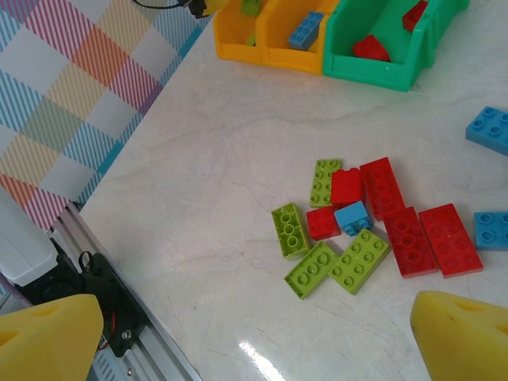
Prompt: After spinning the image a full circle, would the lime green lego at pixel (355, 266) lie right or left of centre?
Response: right

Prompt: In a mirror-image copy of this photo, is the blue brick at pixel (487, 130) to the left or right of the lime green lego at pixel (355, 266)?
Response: left

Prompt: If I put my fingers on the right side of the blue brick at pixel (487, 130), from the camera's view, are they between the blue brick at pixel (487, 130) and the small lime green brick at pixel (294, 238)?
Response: no

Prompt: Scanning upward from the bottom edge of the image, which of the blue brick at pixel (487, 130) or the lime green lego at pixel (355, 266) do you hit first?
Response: the lime green lego

